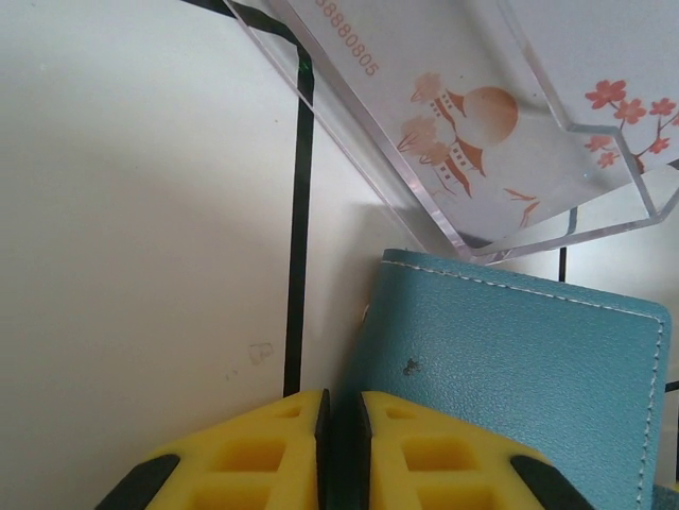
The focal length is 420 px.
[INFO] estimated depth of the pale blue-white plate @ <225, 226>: not in this picture
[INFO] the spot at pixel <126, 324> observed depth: 76 mm
